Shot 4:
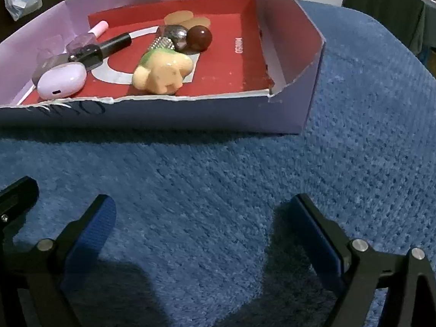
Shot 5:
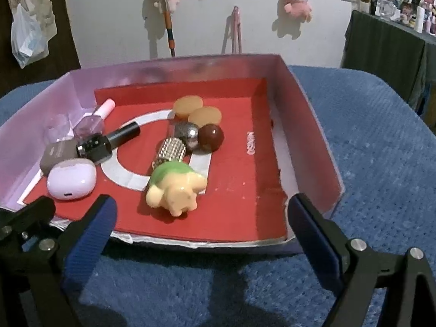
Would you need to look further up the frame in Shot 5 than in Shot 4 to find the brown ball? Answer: no
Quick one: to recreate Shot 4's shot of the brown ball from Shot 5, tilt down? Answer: yes
